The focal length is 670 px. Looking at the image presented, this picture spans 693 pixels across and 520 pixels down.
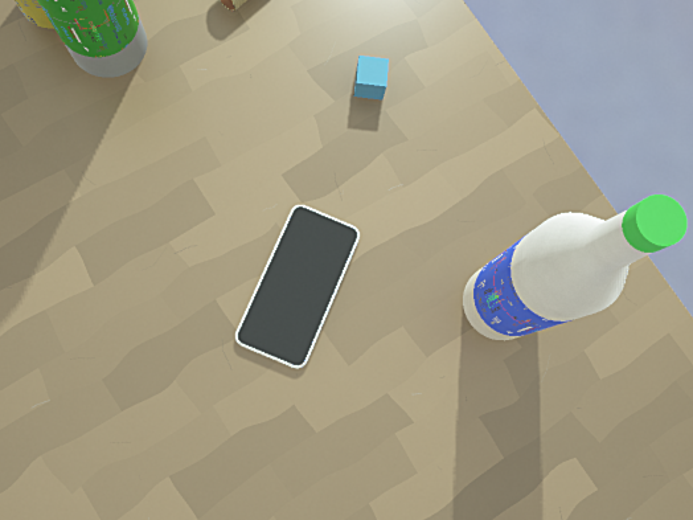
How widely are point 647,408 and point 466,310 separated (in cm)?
20.4

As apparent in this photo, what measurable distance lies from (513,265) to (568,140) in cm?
92.2

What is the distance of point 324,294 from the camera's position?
645mm

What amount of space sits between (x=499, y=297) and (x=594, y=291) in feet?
0.36

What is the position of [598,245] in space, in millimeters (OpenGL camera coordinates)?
(158, 9, -418)

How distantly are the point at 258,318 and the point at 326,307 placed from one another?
64 mm

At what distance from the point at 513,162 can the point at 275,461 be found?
0.38m

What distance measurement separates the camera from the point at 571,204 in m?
0.69

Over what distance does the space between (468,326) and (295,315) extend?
0.17 metres

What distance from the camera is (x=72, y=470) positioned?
1.976 ft

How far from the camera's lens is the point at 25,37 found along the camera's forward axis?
2.249 ft

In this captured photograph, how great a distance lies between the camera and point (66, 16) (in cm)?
57.8

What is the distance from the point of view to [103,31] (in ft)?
2.00

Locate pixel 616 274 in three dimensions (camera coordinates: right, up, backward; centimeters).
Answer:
(17.7, -1.0, -43.7)

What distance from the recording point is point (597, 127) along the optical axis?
1.24 m

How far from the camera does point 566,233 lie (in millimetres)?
455

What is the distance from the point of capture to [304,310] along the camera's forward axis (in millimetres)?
641

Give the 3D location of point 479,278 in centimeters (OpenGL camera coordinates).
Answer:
(12.2, -1.7, -61.3)
